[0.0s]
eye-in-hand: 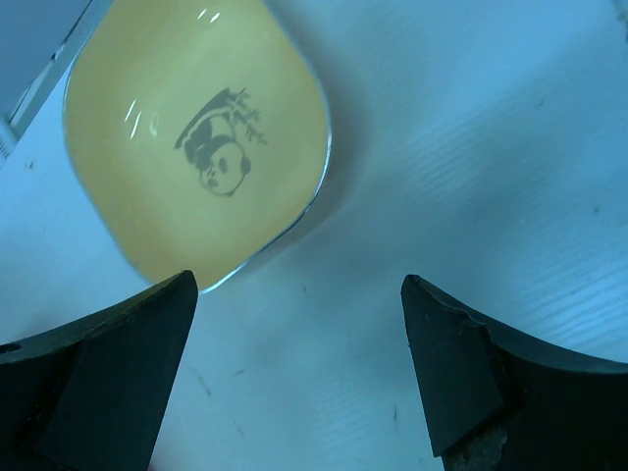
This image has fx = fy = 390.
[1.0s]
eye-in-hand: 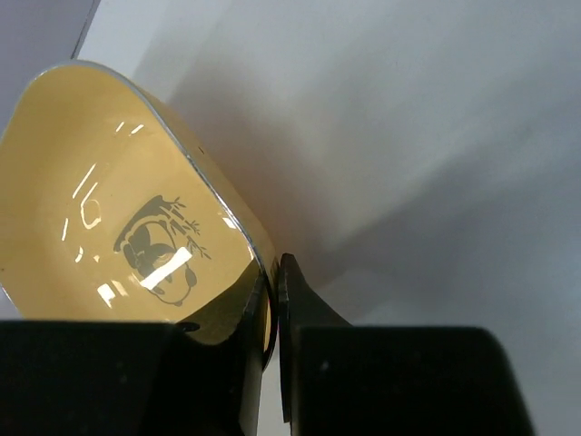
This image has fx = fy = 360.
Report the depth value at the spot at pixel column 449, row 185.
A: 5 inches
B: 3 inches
A

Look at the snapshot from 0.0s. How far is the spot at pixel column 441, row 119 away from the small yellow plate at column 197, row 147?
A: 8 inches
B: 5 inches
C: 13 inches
B

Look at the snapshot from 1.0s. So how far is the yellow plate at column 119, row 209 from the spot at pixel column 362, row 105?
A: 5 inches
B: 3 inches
A

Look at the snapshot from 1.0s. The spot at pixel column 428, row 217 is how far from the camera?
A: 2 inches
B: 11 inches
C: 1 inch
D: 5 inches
D

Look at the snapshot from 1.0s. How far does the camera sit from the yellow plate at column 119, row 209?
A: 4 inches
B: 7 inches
B

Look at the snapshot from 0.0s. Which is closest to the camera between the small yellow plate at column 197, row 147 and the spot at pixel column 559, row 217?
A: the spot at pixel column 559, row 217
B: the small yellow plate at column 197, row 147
A

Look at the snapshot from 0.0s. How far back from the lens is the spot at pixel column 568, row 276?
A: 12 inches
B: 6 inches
B

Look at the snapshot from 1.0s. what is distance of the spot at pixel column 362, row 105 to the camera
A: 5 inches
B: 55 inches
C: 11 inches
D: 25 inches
A

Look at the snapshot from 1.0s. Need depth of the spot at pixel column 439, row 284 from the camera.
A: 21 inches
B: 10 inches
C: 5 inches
C

